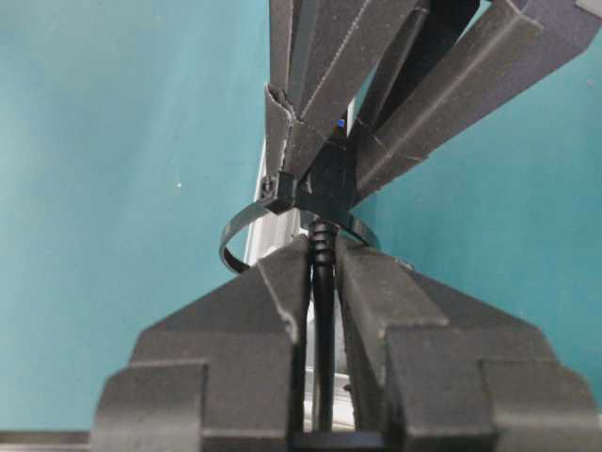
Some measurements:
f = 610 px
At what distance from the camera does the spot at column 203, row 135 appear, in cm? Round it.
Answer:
24 cm
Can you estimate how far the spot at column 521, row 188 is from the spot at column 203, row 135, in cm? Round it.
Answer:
14 cm
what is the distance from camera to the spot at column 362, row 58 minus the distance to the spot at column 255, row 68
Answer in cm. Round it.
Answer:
-14 cm
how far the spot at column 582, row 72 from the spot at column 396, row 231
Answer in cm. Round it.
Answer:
13 cm
